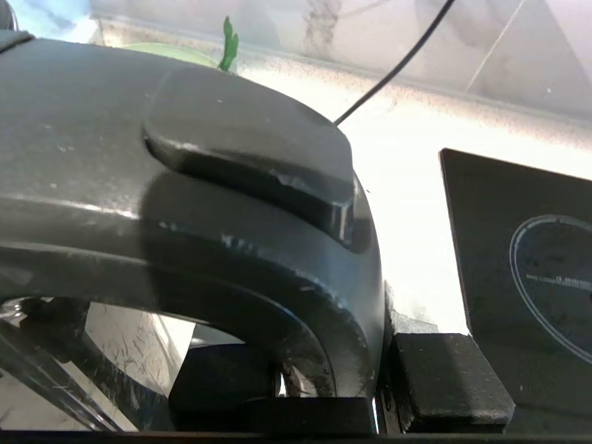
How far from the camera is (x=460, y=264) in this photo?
1.495 ft

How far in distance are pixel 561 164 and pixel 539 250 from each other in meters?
0.177

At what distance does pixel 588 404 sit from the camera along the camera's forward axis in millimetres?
390

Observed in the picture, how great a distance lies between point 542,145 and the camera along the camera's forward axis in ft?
1.932

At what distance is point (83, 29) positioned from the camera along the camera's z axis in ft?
1.582

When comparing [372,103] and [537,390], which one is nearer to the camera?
[537,390]

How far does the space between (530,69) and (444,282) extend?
0.301m

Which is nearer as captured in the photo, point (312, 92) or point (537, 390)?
point (537, 390)

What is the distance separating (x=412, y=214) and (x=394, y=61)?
19.6 cm

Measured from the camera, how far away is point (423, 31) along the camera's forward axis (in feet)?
1.578

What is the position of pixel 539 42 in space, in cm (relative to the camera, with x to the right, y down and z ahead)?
(29.2, -21.5, 48.8)

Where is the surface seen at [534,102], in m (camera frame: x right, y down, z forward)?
(0.323, -0.162, 0.553)

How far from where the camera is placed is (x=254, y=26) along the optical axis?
1.579 ft

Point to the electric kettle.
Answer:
(132, 204)

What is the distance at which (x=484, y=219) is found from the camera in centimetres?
49.9

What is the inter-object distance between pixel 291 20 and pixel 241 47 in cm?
7.3

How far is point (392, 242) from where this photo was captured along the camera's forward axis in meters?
0.460
